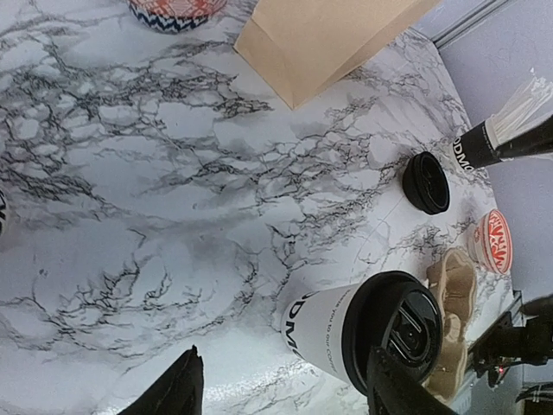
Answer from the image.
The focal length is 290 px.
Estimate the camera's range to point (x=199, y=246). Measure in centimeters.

24.1 centimeters from the camera.

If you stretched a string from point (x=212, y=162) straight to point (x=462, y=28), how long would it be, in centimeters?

81.6 centimeters or so.

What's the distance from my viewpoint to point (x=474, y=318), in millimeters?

Around 414 millimeters.

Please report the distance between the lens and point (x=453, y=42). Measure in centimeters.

The camera is 64.4 centimeters from point (x=453, y=42).

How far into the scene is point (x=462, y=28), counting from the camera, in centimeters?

I'd say 59.8 centimeters.

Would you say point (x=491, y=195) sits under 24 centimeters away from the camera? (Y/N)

N

